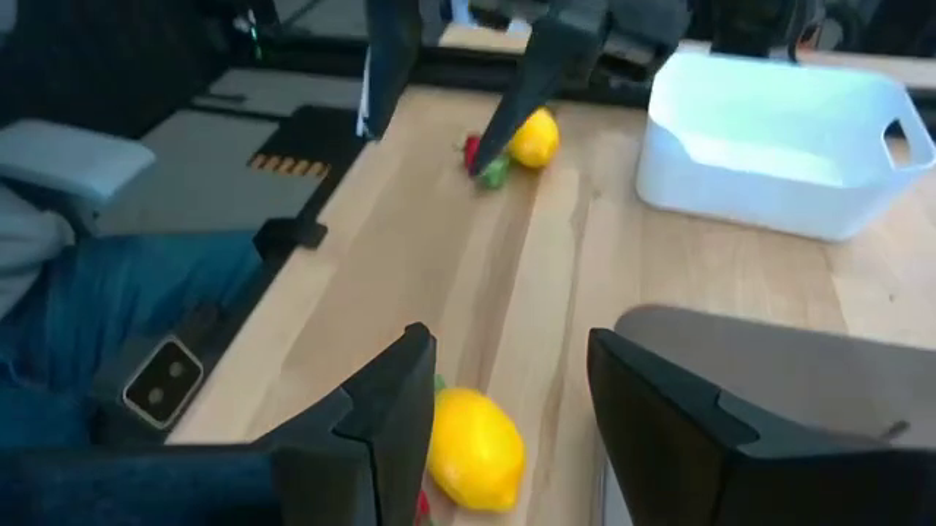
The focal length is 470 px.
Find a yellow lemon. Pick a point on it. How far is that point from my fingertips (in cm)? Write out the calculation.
Where the fingertips would meet: at (517, 345), depth ≈ 10.9 cm
Yellow lemon: at (534, 143), depth ≈ 42.9 cm
Ahead = object depth - fingertip depth = 42.9 - 10.9 = 32.0 cm
Right of the fingertips ≈ 4.7 cm
Down from the fingertips ≈ -12.8 cm
Distance = √(ahead² + right² + down²) = √(32.0² + 4.7² + (-12.8)²) = 34.8 cm
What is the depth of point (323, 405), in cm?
6.7
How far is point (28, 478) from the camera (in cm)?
3.4
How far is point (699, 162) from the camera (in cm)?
36.6
